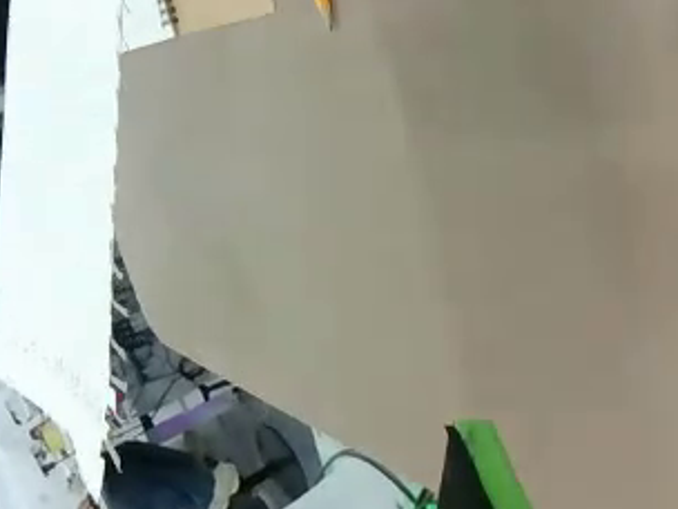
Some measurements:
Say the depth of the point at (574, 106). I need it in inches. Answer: It's 12.7 in away.
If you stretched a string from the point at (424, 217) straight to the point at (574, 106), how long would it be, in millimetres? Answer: ~131 mm
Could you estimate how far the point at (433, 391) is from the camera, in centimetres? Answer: 49.6 cm, roughly.
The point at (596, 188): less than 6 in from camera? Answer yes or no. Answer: No
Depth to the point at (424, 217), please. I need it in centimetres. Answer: Around 43.6 cm.
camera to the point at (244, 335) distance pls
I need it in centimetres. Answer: Depth: 71.2 cm.
